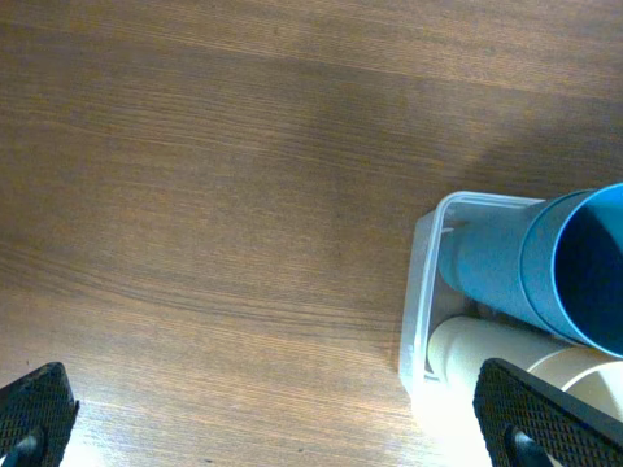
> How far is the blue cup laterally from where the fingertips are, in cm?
right: 21.3
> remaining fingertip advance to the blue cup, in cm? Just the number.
18.8
